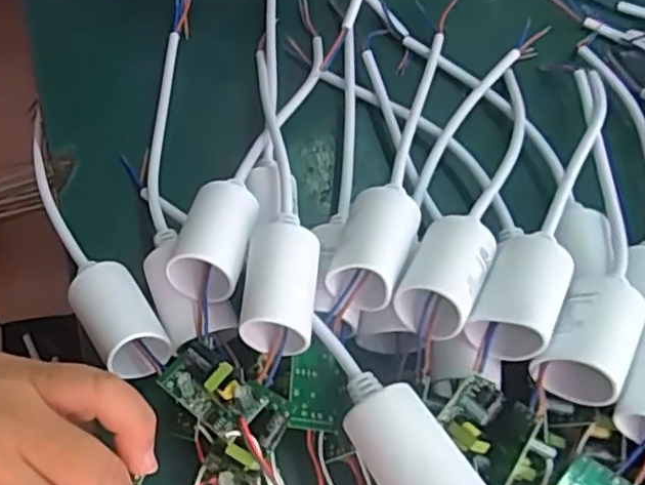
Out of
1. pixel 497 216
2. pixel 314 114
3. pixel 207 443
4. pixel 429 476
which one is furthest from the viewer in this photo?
pixel 314 114

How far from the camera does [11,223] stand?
3.459 feet

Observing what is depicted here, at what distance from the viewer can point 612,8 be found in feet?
1.395

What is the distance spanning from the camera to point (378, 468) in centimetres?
23.2

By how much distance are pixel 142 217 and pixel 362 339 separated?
0.373ft

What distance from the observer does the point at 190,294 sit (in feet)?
0.867

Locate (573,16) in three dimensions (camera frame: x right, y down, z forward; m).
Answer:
(0.141, -0.129, 0.416)

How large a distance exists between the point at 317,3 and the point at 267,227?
0.633 feet

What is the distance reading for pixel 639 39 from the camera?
1.321 feet

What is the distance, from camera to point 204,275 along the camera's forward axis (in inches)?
10.37

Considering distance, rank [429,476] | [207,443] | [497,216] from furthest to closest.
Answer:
[497,216] → [207,443] → [429,476]

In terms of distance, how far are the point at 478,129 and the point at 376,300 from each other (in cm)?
13.2

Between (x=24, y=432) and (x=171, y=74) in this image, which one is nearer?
(x=24, y=432)

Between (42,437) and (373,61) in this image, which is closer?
(42,437)

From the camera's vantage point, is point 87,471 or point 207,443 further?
point 207,443

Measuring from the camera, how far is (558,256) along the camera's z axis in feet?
0.893

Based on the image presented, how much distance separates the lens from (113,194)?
312 mm

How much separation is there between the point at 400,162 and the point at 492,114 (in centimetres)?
8.7

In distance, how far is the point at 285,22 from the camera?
386 mm

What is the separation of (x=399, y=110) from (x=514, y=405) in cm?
16.0

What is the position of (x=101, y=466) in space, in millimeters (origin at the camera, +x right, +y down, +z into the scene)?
(-69, 70, 204)

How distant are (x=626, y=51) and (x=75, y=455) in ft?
1.178

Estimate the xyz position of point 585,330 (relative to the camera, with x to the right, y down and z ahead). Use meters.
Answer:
(0.091, 0.031, 0.259)
